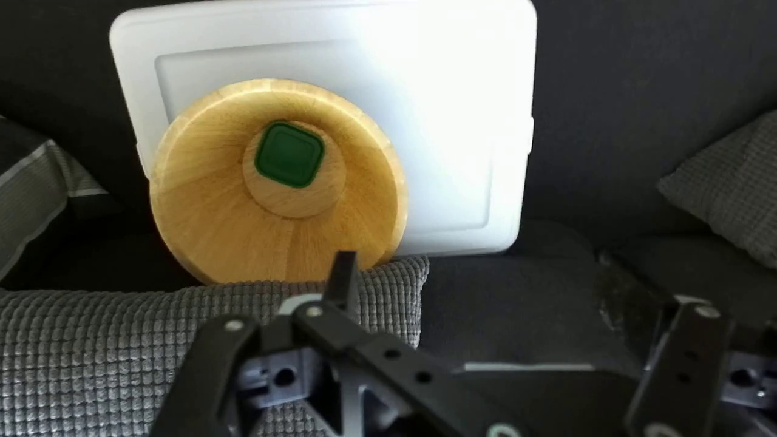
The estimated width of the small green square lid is 3.6 inches.
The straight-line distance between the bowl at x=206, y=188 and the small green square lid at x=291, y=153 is 5.0 inches.
